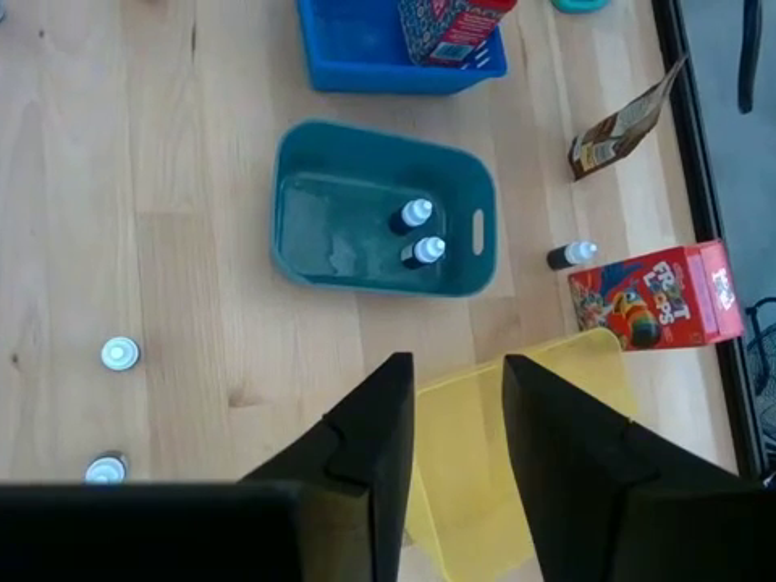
<question>Is the strip of image to the left of the red carton seen at [660, 298] wider than the strip to its right?
A. yes
B. no</question>
<answer>A.</answer>
<question>If the red carton seen at [660, 298] were pushed a little toward the left edge of the frame, would it get farther from the centre?
A. no
B. yes</question>
<answer>A.</answer>
